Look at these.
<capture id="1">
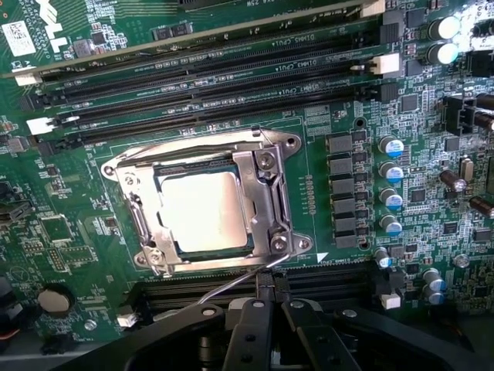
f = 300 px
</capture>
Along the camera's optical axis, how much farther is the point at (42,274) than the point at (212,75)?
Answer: Roughly 6cm
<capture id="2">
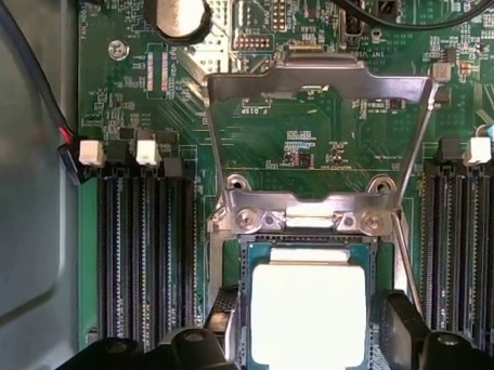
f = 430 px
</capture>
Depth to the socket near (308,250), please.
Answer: Roughly 16cm
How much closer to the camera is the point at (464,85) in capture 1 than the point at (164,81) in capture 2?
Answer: 4cm
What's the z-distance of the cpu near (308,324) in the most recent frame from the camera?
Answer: Roughly 16cm
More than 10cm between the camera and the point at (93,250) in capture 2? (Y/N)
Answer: Y
